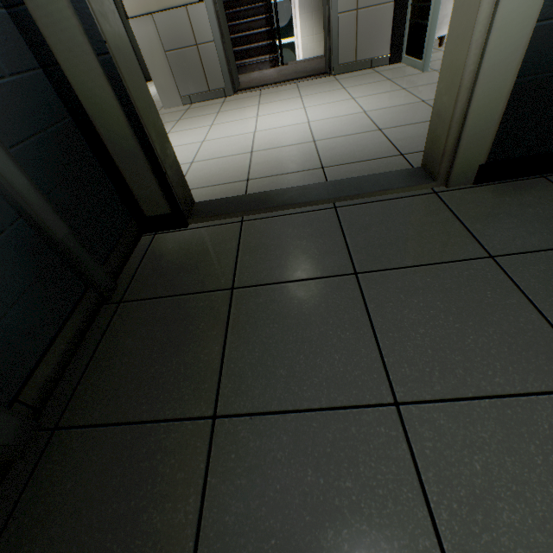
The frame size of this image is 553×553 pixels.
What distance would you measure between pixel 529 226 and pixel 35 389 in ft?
6.17

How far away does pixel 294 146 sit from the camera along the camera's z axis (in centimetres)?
216

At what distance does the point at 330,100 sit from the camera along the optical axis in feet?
9.55

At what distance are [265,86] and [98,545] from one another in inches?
187

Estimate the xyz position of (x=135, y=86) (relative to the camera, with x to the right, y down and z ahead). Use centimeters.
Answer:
(-60, -80, 117)

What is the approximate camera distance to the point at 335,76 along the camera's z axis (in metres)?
3.71

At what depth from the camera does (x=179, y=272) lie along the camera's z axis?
4.18 ft

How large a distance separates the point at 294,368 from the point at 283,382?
5 centimetres

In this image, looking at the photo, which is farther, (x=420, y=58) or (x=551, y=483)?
(x=420, y=58)

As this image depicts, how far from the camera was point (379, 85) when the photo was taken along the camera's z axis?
3.03 m

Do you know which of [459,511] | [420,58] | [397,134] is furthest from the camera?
[420,58]

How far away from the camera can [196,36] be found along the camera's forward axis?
3.46m

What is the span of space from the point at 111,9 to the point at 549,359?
189 cm

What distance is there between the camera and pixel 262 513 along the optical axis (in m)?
0.62

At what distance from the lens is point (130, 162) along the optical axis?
130 cm

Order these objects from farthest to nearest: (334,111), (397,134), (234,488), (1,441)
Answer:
(334,111), (397,134), (1,441), (234,488)

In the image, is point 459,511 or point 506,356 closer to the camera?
point 459,511

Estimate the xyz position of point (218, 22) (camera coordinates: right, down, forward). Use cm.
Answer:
(-73, -316, 344)

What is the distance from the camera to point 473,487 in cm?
59

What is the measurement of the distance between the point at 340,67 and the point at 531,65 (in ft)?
10.7

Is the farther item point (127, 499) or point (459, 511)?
point (127, 499)

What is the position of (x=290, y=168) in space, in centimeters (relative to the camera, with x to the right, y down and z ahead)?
(10, -73, 188)

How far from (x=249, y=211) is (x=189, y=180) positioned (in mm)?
784
